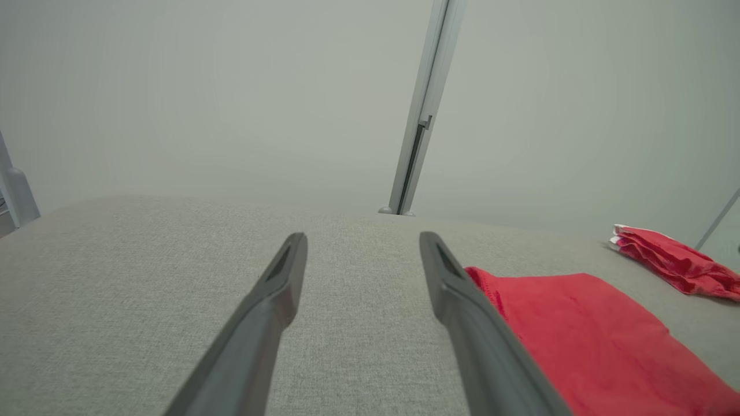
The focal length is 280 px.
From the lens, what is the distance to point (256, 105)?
654mm

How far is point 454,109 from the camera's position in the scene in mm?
677

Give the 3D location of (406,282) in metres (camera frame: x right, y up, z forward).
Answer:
(0.041, -0.065, 0.300)

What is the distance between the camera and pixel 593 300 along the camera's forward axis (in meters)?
0.254

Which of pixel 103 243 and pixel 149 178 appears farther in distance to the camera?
pixel 149 178

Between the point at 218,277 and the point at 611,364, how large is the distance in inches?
13.48

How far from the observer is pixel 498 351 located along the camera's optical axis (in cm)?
6.1

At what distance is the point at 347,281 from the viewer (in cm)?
28.8

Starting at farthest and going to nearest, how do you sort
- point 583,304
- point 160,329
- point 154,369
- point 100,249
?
1. point 100,249
2. point 583,304
3. point 160,329
4. point 154,369

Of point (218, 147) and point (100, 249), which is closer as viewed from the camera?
point (100, 249)

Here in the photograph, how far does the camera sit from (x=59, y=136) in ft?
2.139

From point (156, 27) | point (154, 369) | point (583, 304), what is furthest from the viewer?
point (156, 27)

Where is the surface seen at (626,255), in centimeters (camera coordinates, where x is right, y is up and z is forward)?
(45.0, -6.1, 47.4)

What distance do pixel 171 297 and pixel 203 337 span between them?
5.8 centimetres

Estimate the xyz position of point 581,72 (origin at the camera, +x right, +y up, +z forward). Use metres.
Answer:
(0.506, 0.352, 0.645)

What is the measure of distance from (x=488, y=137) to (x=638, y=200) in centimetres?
53.5

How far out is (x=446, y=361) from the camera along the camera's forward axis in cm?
22.2

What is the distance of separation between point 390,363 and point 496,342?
0.173 metres

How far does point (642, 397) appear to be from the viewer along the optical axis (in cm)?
19.1

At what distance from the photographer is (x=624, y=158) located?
749mm

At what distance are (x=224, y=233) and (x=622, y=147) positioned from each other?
970mm

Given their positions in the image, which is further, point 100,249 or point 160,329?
point 100,249

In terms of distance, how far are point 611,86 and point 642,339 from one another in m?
0.710
